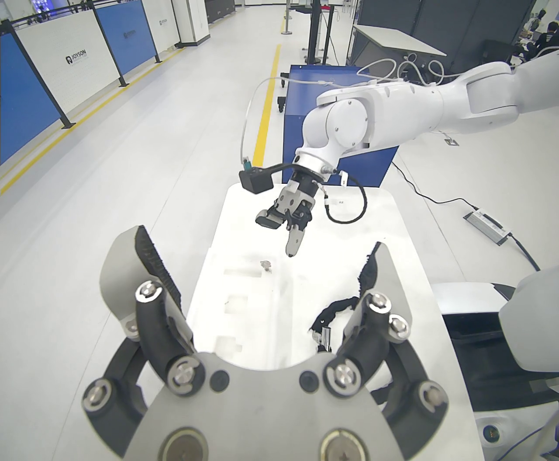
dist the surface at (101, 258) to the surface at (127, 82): 3.80 m
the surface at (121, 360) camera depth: 0.07 m
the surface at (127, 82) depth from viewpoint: 3.46 m
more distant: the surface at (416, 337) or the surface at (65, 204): the surface at (65, 204)
